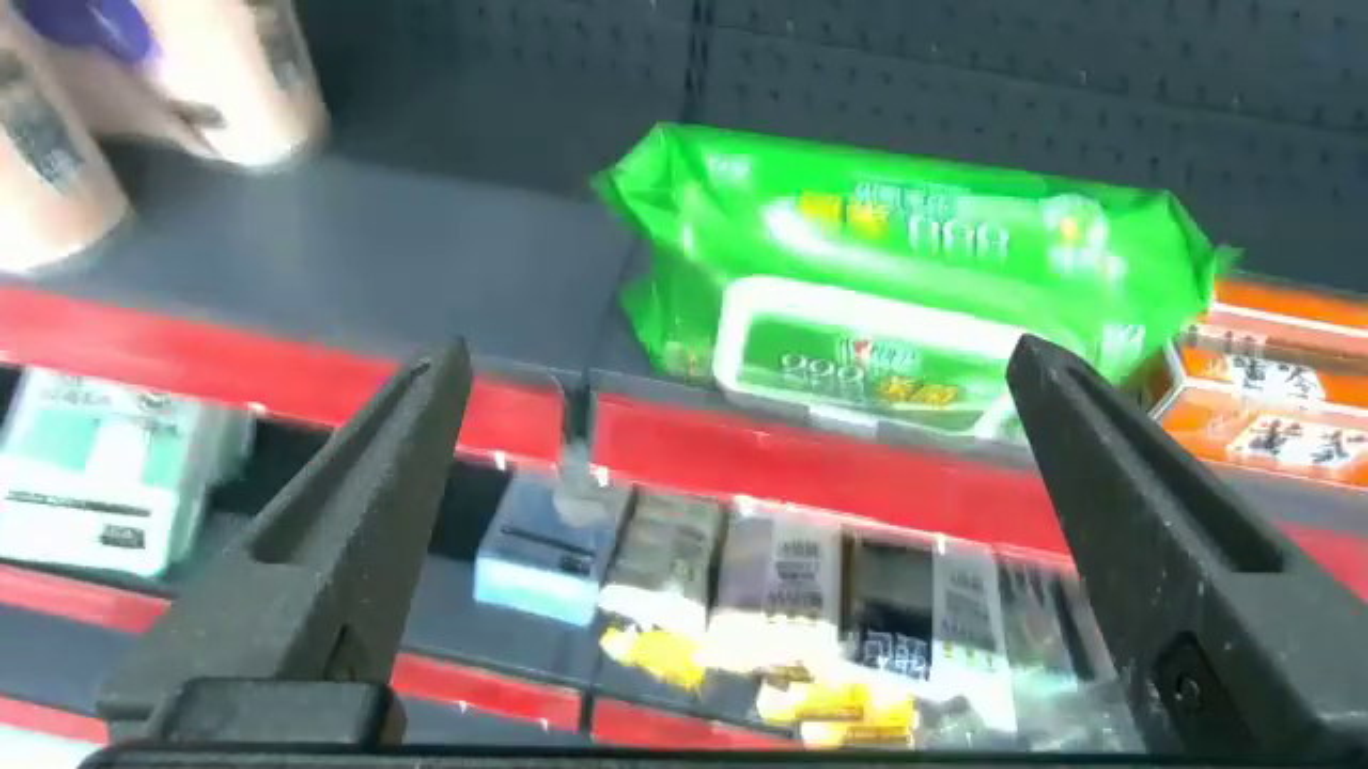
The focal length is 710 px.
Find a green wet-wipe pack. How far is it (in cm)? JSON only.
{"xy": [847, 285], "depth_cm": 24.0}
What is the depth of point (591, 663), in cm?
64.5
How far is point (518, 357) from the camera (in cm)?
32.6
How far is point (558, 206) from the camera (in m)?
0.41
